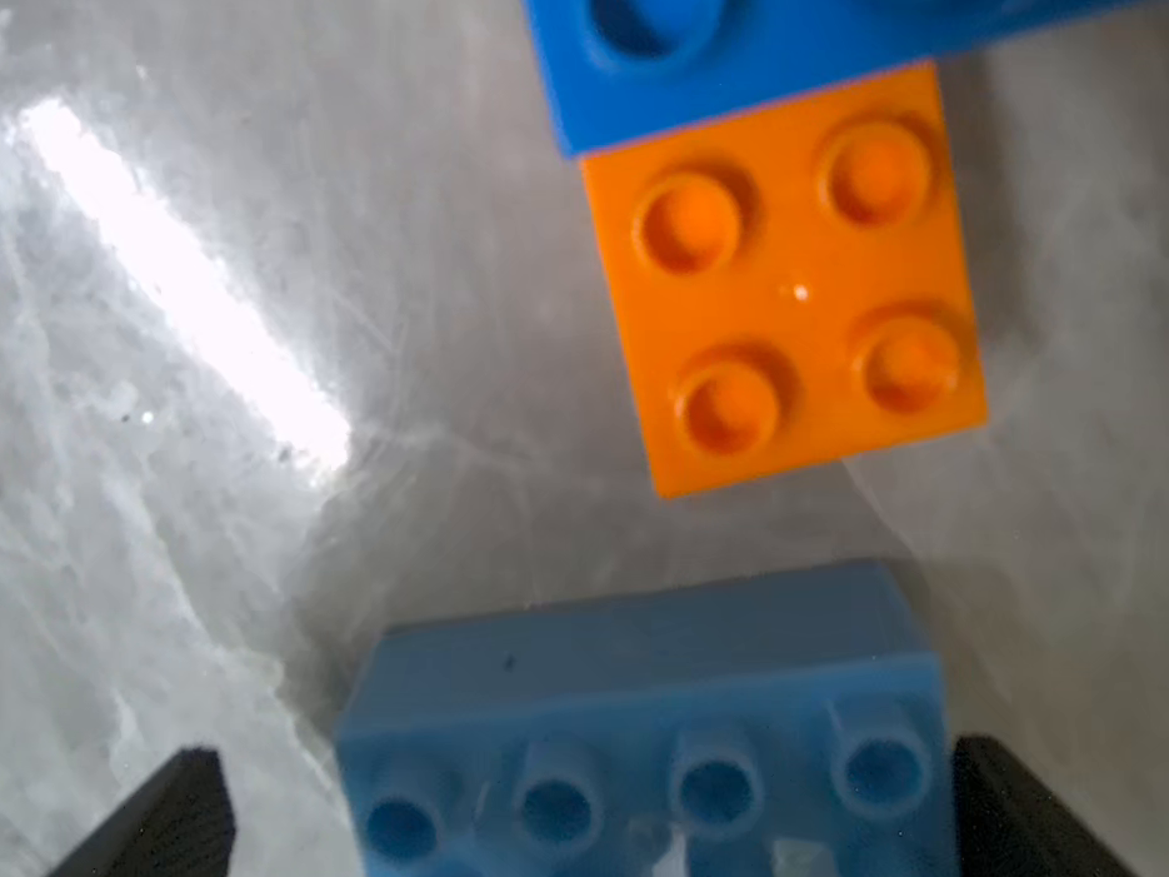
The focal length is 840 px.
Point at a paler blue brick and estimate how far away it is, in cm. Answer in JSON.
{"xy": [652, 820], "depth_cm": 8.7}
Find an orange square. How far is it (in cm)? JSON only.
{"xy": [787, 283], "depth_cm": 7.9}
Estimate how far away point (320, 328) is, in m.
0.101
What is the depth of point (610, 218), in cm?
7.8
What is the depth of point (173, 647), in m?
0.111
